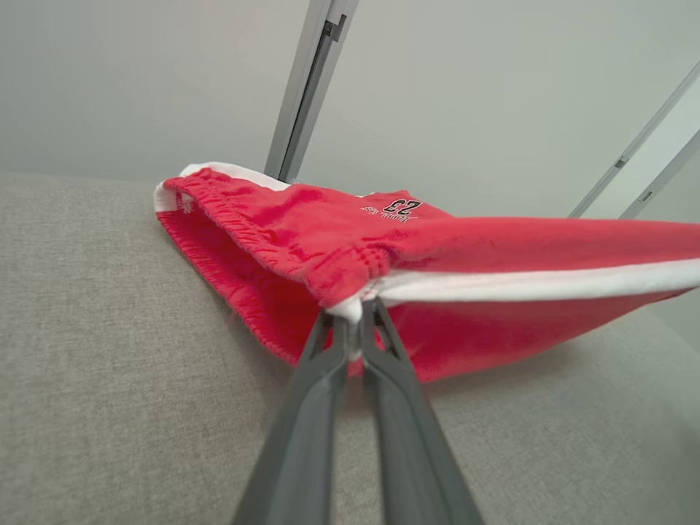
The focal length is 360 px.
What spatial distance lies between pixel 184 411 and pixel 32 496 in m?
0.050

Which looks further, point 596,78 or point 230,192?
point 596,78

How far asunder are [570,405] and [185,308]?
257 millimetres

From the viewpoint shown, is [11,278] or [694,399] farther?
[694,399]

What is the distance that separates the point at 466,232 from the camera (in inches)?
4.24

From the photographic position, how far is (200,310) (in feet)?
0.602

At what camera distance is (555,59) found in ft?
2.334

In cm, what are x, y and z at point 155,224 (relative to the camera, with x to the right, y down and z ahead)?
(-12.2, -2.3, 22.7)

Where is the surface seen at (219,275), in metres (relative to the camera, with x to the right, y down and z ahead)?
(-0.071, 0.007, 0.197)

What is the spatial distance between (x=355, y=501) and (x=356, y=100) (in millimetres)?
599

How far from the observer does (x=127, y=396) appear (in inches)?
5.37

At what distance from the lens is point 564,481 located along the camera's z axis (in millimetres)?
184

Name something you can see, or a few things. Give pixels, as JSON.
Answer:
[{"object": "garment", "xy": [362, 240]}]

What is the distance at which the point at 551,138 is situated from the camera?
0.874 meters

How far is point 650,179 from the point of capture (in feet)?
3.415

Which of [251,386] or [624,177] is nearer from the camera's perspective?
[251,386]

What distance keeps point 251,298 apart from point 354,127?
531 millimetres

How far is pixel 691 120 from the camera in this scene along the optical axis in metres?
0.945
